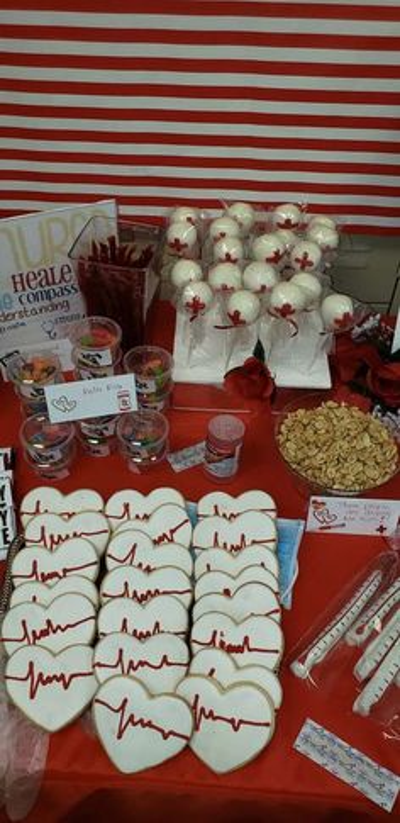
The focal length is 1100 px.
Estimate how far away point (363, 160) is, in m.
1.35
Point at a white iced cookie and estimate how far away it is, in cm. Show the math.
Pixel: (139, 725)
Opposite edges: (94, 701), (183, 747)
Size in pixels = √((183 - 94)² + (747 - 701)²) = 100 px
Physical size ≈ 9.5 cm
Distance from the camera = focal length · physical size / size in pixels = 1100 · 9.5 / 100 = 104.5 cm
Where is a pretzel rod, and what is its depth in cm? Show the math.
Pixel: (336, 627)
Opposite edges: (297, 676), (380, 572)
Size in pixels = √((380 - 297)² + (676 - 572)²) = 133 px
Physical size ≈ 13.3 cm
Distance from the camera = focal length · physical size / size in pixels = 1100 · 13.3 / 133 = 110.0 cm
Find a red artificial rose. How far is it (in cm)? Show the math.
Pixel: (250, 380)
Opposite edges: (226, 375), (273, 386)
Size in pixels = √((273 - 226)² + (386 - 375)²) = 48 px
Physical size ≈ 5.4 cm
Distance from the camera = focal length · physical size / size in pixels = 1100 · 5.4 / 48 = 123.8 cm
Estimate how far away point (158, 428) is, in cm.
126.9
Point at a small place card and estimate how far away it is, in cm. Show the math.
Pixel: (90, 397)
Opposite edges: (48, 404), (134, 392)
Size in pixels = √((134 - 48)² + (404 - 392)²) = 87 px
Physical size ≈ 9.6 cm
Distance from the camera = focal length · physical size / size in pixels = 1100 · 9.6 / 87 = 121.4 cm
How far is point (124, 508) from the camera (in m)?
1.20
